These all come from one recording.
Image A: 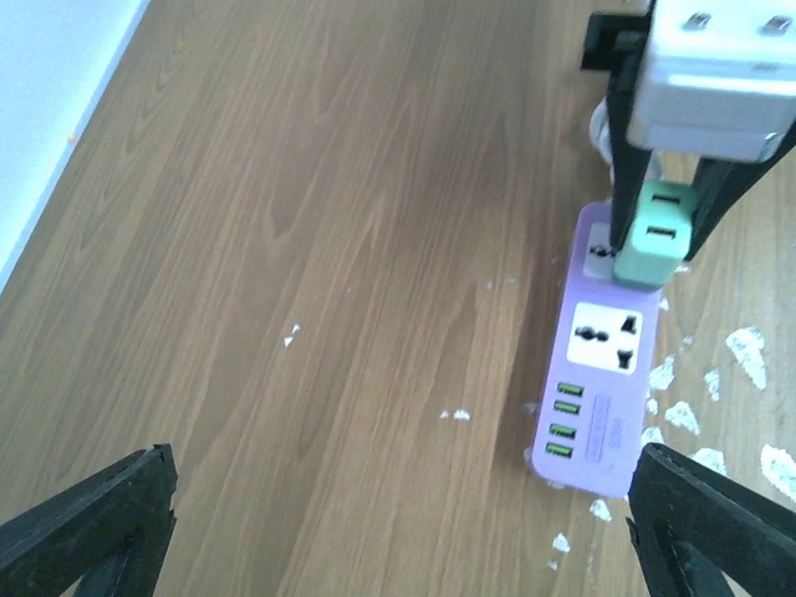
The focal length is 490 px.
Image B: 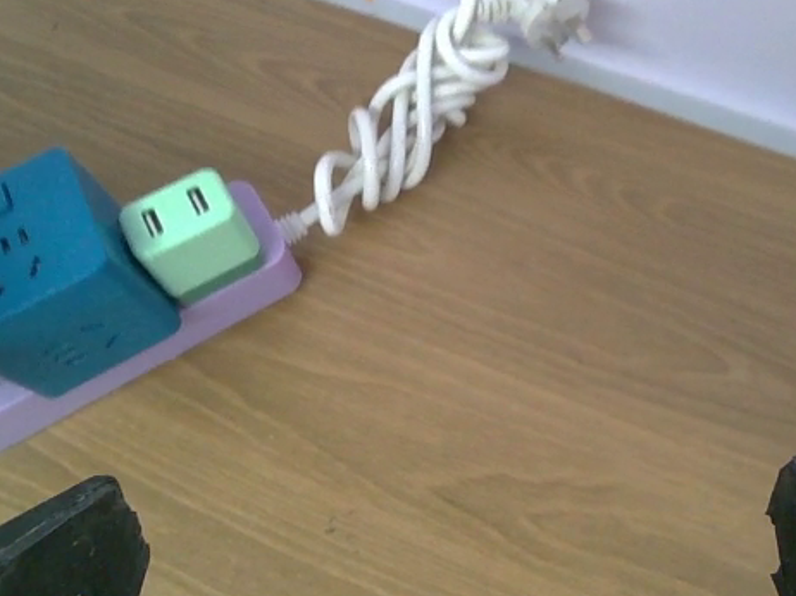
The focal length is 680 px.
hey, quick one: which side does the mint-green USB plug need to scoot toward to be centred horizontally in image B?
right
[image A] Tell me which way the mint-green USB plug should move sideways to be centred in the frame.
left
